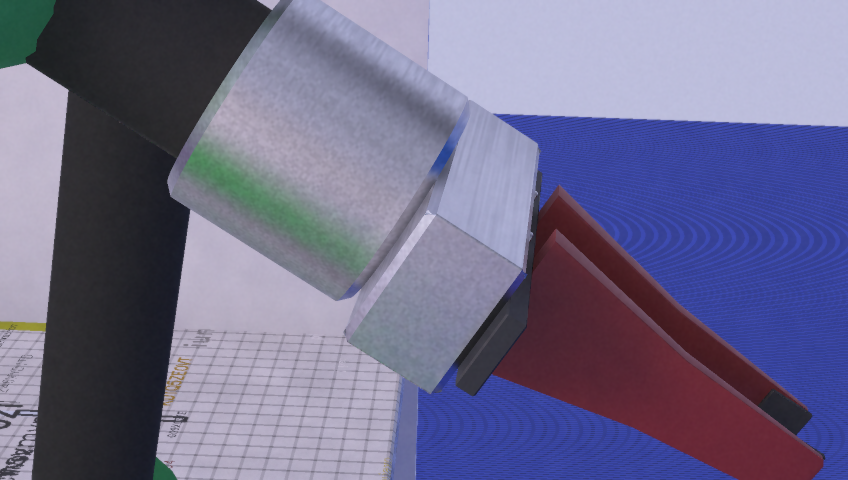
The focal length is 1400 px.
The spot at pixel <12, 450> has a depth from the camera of 94 cm.
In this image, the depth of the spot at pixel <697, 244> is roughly 358 cm.
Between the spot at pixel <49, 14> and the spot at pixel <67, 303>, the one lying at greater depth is the spot at pixel <67, 303>.
